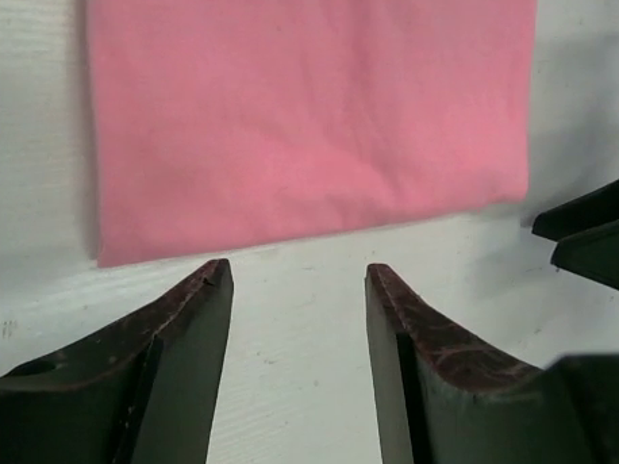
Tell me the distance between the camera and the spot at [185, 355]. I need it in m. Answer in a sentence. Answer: The z-distance from the camera to the spot at [185, 355] is 0.105 m.
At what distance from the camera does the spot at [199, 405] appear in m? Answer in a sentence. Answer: From the viewpoint of this photo, the spot at [199, 405] is 0.118 m away.
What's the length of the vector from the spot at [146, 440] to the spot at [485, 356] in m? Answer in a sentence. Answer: The direct distance between the spot at [146, 440] and the spot at [485, 356] works out to 0.054 m.
